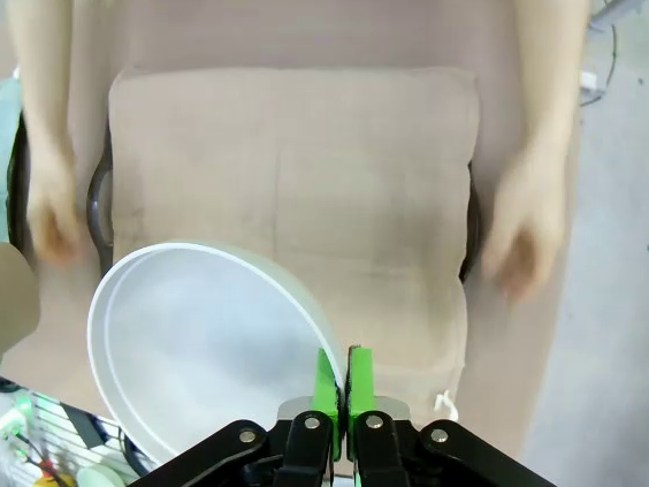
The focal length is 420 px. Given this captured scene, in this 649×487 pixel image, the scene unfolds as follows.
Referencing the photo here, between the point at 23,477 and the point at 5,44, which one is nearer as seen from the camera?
the point at 5,44

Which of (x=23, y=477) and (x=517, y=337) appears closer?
(x=517, y=337)

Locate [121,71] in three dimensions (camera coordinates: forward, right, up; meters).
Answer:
(0.472, -0.264, 0.226)

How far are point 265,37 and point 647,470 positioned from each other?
71.79 inches

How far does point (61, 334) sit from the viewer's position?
1.821 ft

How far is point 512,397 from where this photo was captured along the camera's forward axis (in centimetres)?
40.7

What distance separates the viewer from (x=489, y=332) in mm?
405

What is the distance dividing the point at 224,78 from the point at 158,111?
0.096m

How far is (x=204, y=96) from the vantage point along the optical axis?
448mm

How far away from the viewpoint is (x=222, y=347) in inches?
7.16

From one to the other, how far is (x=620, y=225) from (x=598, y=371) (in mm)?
472

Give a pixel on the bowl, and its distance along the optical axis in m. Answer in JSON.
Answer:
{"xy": [201, 340], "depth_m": 0.183}

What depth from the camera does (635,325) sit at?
1.060 m

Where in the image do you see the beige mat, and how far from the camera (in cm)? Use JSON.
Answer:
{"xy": [300, 191], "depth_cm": 43.5}

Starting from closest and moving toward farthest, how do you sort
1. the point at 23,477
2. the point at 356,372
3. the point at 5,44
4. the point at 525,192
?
the point at 356,372 < the point at 525,192 < the point at 5,44 < the point at 23,477

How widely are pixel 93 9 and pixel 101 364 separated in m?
0.540

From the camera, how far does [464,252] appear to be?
403 millimetres

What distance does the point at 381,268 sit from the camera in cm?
42.5

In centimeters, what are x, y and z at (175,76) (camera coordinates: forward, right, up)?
(45.4, -17.7, 20.1)
